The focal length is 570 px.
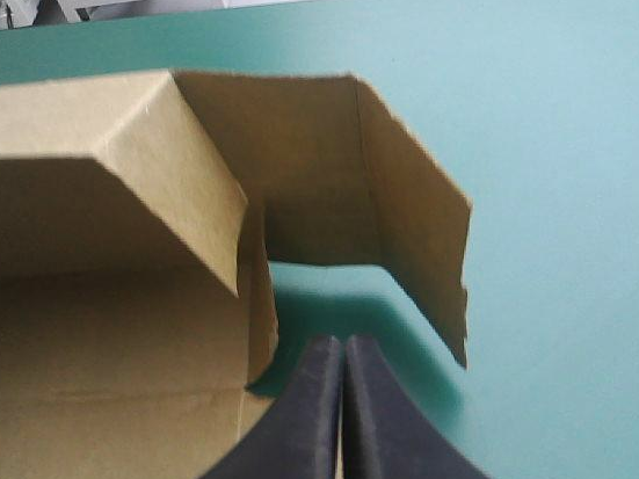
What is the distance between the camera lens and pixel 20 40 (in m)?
0.704

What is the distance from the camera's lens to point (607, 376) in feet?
1.179

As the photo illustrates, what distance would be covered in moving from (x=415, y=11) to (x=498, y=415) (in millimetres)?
448

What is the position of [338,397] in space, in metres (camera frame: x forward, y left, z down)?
(0.099, -0.003, 0.027)

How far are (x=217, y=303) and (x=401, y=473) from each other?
1.205 ft

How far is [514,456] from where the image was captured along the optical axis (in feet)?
1.116

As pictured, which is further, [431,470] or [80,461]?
[80,461]

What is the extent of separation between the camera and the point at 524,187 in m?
0.459

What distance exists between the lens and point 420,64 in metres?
0.566

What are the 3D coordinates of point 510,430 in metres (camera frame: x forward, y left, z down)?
(0.349, -0.116, 0.116)

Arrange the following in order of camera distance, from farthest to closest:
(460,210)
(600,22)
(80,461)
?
(600,22)
(80,461)
(460,210)

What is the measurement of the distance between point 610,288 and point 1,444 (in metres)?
0.420

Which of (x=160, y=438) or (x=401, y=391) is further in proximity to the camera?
(x=160, y=438)

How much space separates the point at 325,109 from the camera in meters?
0.300

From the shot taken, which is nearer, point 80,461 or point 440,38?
point 80,461

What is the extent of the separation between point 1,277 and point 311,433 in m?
0.443

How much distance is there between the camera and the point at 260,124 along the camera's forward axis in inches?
12.44

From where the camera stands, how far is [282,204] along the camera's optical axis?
372 mm

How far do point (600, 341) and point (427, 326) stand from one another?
0.111 m

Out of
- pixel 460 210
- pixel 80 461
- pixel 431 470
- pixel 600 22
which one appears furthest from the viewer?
pixel 600 22

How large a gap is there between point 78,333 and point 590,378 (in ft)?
1.159

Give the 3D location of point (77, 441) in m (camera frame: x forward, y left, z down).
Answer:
(0.381, 0.156, 0.130)

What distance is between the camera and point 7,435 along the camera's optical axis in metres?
0.390
